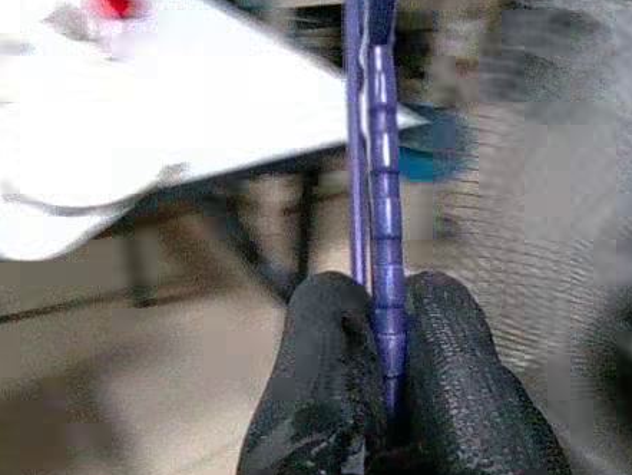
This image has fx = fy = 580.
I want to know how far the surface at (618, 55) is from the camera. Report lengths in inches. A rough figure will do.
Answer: 11 in
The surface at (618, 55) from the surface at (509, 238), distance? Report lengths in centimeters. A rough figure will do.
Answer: 11 cm
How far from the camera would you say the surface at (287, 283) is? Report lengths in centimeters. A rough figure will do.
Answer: 65 cm
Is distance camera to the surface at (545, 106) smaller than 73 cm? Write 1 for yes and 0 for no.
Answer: 1
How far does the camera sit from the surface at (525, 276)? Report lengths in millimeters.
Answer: 321 mm
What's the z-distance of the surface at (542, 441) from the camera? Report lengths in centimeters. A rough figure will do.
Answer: 6 cm
